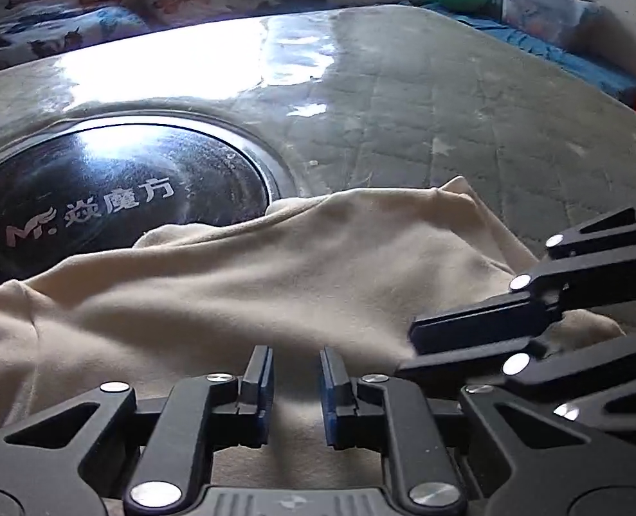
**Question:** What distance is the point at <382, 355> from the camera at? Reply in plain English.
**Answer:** The point at <382, 355> lies at roughly 7.3 in from the camera.

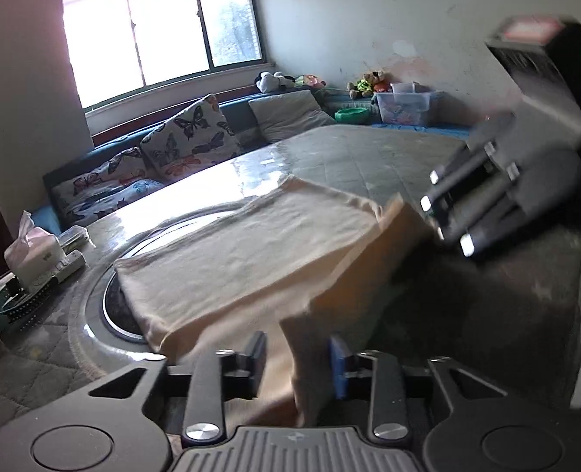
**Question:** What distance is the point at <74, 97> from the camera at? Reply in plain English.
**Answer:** The point at <74, 97> lies at roughly 65.3 in from the camera.

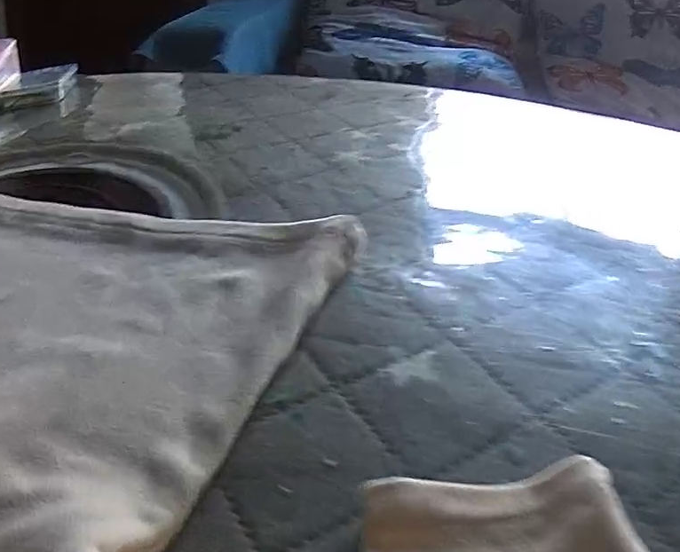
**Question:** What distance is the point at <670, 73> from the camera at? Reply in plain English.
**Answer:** The point at <670, 73> lies at roughly 67.5 in from the camera.

